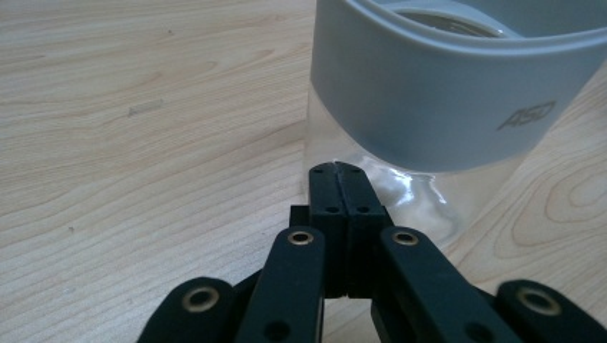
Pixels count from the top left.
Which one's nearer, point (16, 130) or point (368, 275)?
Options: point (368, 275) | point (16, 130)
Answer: point (368, 275)
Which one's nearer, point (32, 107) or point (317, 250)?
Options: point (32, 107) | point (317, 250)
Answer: point (317, 250)
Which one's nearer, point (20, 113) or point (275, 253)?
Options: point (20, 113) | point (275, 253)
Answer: point (275, 253)
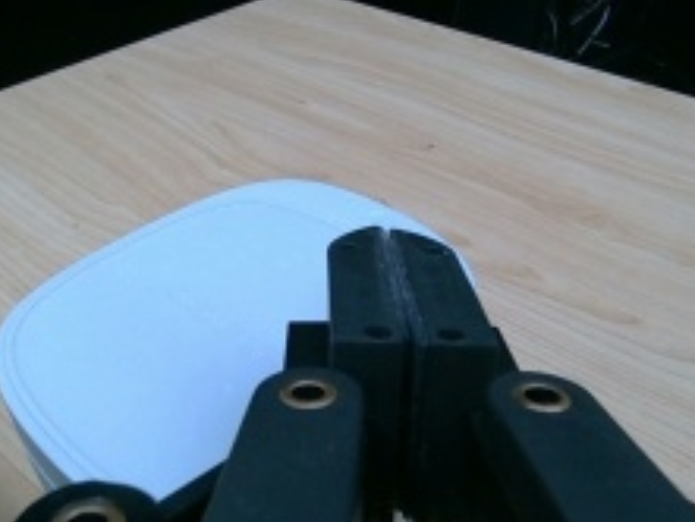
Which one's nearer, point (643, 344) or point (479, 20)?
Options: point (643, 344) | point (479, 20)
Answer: point (643, 344)
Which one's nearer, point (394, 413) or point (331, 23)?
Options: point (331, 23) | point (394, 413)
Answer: point (394, 413)
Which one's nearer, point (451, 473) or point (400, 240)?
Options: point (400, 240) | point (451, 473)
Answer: point (451, 473)
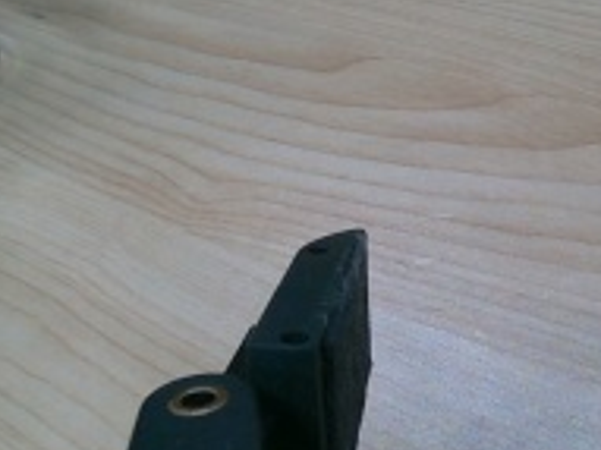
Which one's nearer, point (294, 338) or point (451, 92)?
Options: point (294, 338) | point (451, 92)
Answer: point (294, 338)
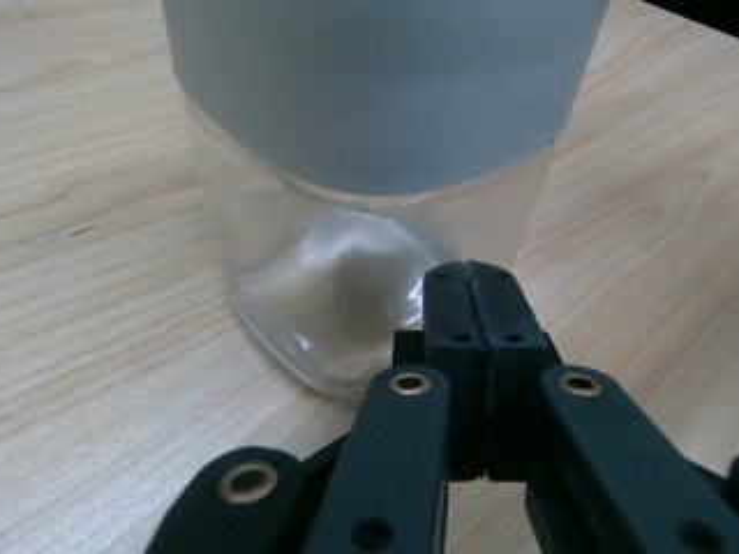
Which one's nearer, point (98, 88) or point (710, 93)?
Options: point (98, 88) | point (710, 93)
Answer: point (98, 88)
